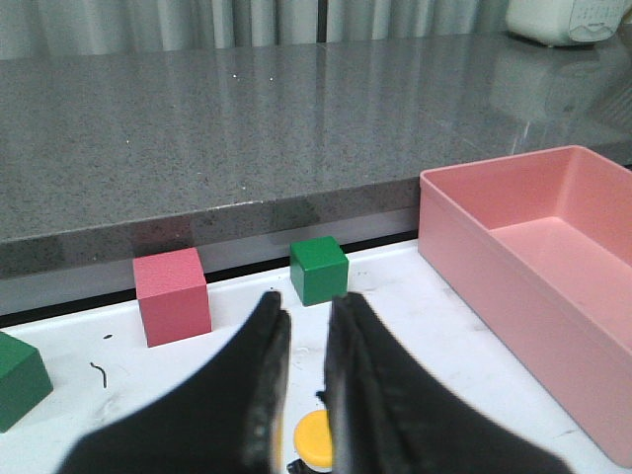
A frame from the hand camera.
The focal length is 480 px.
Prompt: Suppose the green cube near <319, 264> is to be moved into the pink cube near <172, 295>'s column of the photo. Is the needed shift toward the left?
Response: yes

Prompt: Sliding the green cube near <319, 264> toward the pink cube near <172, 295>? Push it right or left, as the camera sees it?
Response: left

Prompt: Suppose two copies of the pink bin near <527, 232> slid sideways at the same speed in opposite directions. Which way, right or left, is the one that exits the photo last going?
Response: left

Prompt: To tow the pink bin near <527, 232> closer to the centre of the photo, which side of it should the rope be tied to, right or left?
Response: left

